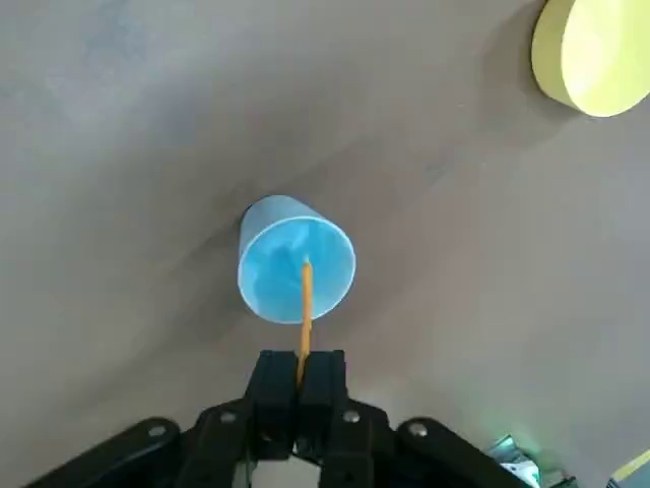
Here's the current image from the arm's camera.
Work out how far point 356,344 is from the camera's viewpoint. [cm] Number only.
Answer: 39.5
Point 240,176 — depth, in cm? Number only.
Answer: 29.5
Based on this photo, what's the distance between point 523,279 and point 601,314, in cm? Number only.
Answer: 16.2
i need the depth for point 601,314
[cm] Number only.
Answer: 50.1
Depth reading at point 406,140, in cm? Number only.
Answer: 32.5
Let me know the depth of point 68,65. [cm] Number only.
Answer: 23.8
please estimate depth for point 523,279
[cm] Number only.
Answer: 43.1
